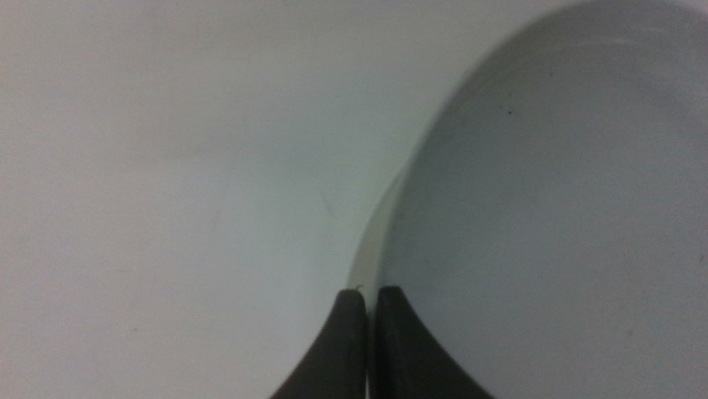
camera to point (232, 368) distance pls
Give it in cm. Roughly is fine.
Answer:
I'd estimate 17 centimeters.
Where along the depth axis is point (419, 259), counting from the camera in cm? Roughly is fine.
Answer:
Around 16 centimeters.
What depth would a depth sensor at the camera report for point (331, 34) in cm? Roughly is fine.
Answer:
The depth is 18 centimeters.
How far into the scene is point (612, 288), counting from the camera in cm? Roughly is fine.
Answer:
Its depth is about 18 centimeters.
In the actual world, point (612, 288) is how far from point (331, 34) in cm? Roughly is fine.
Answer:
About 14 centimeters.
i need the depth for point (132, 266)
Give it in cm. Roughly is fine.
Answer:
It's about 16 centimeters away.
